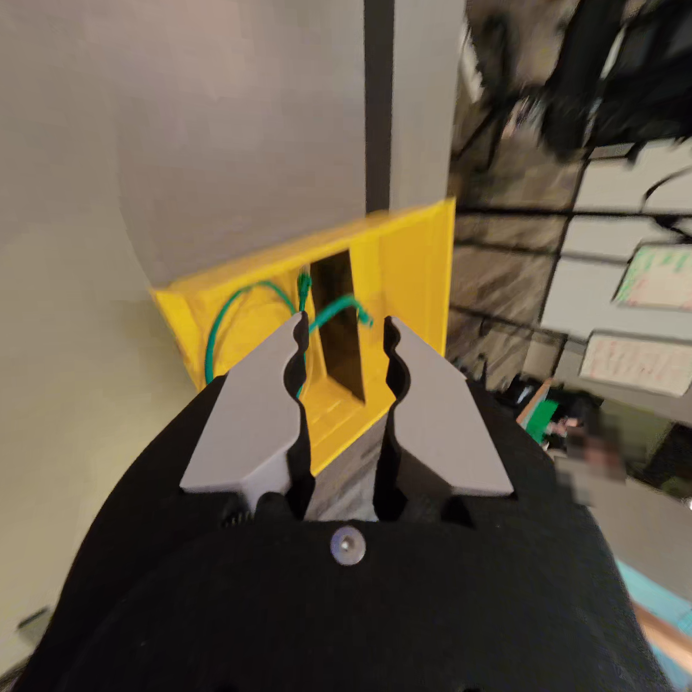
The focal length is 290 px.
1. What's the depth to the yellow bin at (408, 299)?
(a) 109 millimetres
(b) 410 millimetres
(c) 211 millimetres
(b) 410 millimetres
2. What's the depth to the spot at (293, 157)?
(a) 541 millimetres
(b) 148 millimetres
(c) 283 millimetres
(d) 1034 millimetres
(c) 283 millimetres
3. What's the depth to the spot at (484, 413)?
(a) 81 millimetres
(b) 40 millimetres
(a) 81 millimetres
